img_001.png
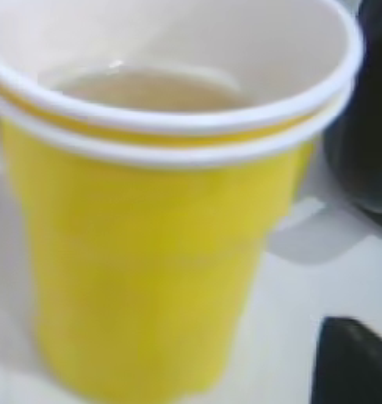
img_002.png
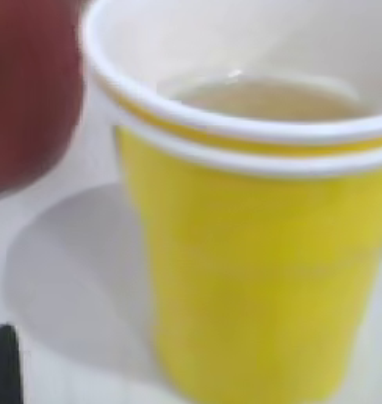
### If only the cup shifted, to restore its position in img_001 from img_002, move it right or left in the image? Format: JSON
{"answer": "left"}

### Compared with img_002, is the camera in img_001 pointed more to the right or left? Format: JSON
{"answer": "right"}

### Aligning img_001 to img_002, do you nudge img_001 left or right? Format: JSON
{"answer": "right"}

